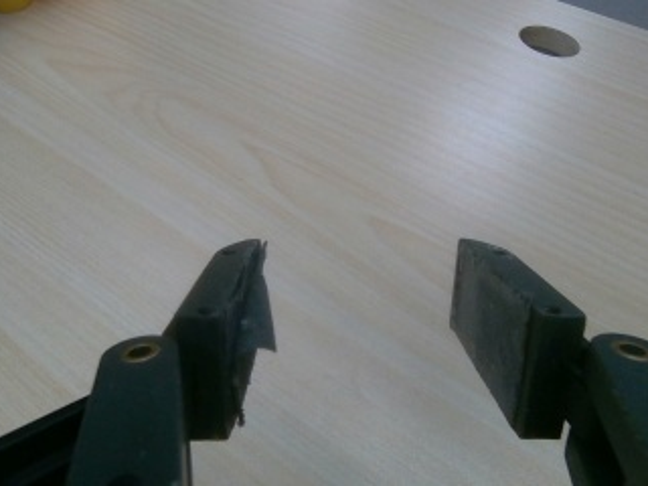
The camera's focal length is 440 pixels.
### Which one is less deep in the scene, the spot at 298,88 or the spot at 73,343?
the spot at 73,343

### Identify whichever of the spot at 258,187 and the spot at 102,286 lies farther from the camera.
the spot at 258,187

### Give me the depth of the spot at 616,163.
about 27.7 centimetres

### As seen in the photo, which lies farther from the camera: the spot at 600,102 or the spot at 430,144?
the spot at 600,102

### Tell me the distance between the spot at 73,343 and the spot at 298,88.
about 20.5 centimetres

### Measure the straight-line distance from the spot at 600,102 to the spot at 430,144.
about 14.6 centimetres

